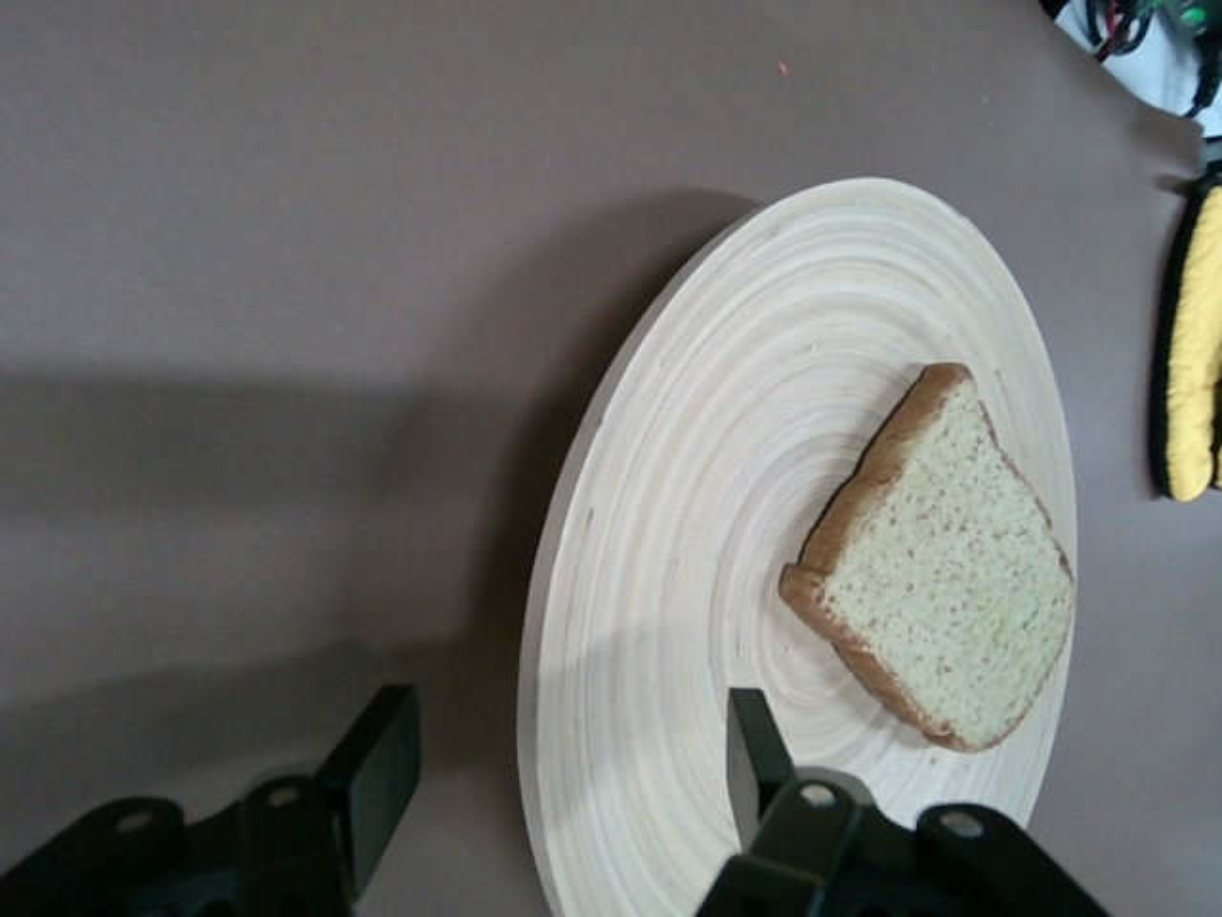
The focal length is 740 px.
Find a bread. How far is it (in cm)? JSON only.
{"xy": [948, 566], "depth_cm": 29.6}
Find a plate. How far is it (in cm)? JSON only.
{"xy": [726, 478], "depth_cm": 24.3}
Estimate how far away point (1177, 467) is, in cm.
52.7
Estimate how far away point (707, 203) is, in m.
0.255
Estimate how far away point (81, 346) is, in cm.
14.8
